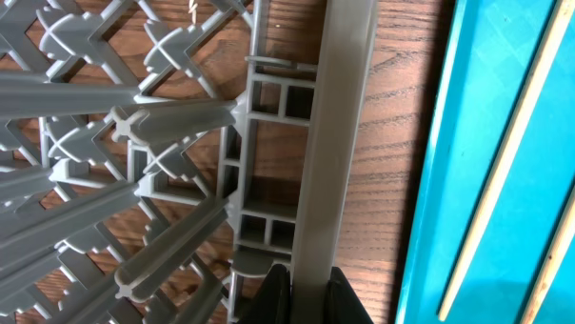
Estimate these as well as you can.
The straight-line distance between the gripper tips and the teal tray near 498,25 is 5.9 in.
